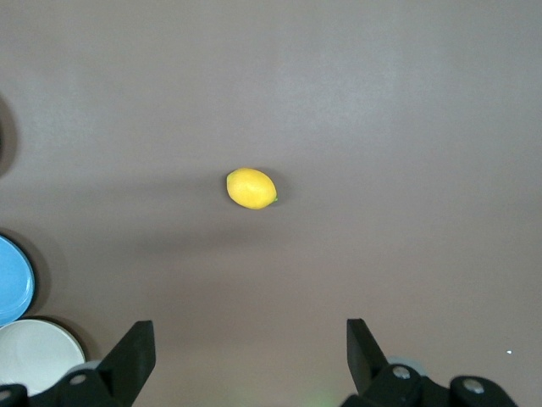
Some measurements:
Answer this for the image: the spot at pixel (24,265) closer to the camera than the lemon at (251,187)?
no
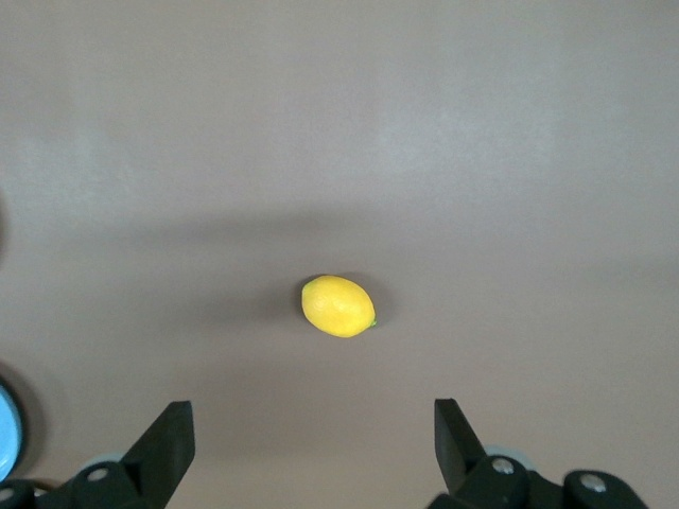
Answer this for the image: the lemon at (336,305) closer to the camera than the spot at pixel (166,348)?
yes
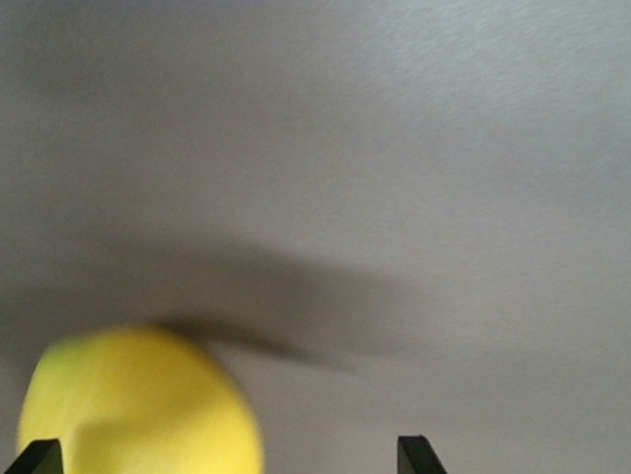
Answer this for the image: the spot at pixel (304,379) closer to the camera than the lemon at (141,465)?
no
